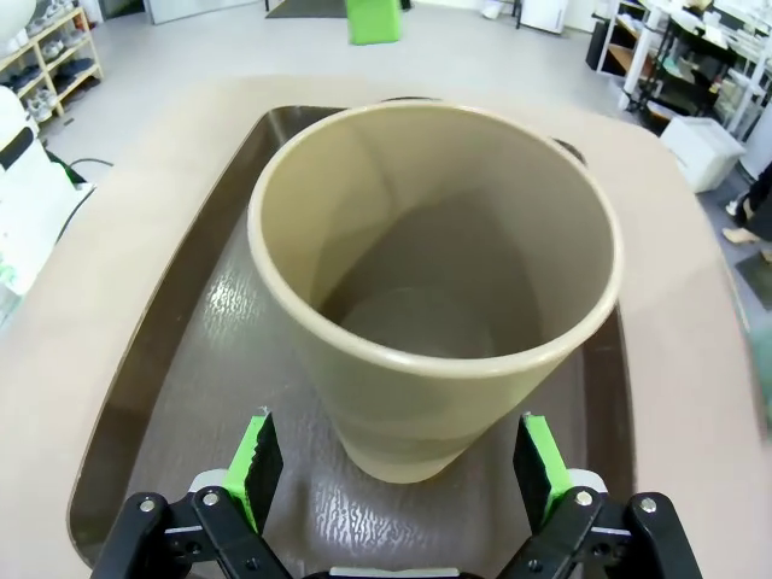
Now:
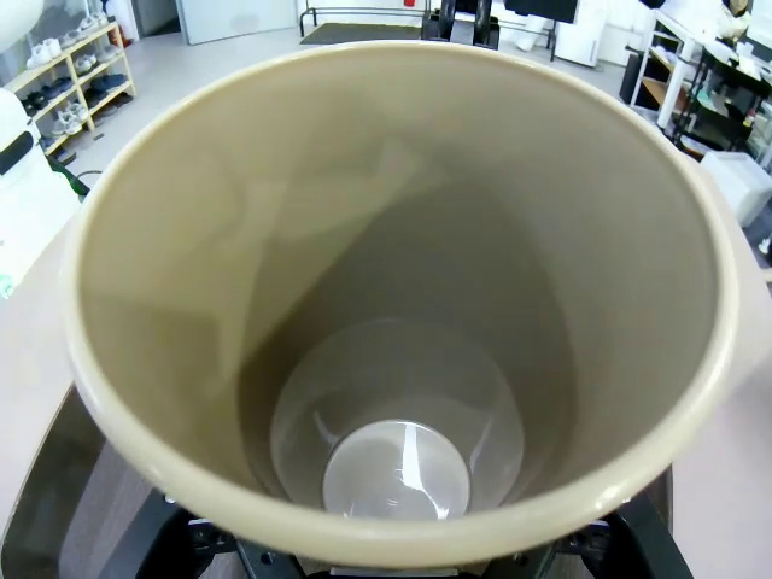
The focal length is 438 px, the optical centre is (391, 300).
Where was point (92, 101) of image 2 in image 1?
[60, 87]
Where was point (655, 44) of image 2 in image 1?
[621, 11]
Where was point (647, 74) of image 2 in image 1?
[613, 41]
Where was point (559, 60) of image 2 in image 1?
[525, 28]
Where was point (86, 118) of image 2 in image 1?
[55, 104]
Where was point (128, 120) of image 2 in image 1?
[97, 103]
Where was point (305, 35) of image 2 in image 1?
[270, 9]
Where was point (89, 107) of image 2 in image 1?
[58, 93]
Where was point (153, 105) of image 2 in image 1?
[122, 88]
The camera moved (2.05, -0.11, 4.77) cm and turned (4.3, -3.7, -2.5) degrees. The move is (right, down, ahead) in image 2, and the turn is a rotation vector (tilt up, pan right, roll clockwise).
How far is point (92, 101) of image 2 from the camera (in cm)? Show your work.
Same point in image 1: (60, 87)
Lens distortion: too large to triangulate
Depth ≈ 227.6 cm
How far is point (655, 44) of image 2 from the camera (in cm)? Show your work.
Same point in image 1: (621, 11)
Lens distortion: too large to triangulate
Depth ≈ 206.7 cm
